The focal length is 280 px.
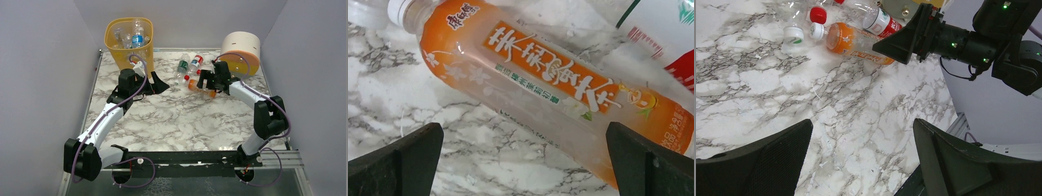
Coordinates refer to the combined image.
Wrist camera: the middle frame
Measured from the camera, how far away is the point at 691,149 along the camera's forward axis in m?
0.15

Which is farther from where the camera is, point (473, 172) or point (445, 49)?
point (473, 172)

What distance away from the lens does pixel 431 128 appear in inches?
5.41

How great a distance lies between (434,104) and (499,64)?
122mm

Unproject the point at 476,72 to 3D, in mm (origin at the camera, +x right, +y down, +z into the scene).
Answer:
(-27, -16, 170)

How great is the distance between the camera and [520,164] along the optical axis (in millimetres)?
243

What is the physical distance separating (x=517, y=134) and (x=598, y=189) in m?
0.08

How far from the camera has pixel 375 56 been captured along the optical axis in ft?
0.91

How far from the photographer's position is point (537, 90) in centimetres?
15.9

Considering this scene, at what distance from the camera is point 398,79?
273 millimetres

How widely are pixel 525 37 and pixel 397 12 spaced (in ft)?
0.33

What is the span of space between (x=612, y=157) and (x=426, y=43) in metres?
0.13

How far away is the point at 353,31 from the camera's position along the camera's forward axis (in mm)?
283

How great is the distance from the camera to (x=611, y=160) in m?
0.14

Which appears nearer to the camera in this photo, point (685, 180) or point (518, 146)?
point (685, 180)

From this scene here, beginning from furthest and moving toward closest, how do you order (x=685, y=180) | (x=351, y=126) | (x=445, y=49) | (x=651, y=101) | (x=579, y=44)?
(x=351, y=126)
(x=579, y=44)
(x=445, y=49)
(x=651, y=101)
(x=685, y=180)

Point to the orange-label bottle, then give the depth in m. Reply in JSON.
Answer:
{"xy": [543, 87], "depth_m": 0.158}

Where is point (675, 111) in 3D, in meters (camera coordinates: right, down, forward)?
(0.084, 0.007, 0.150)
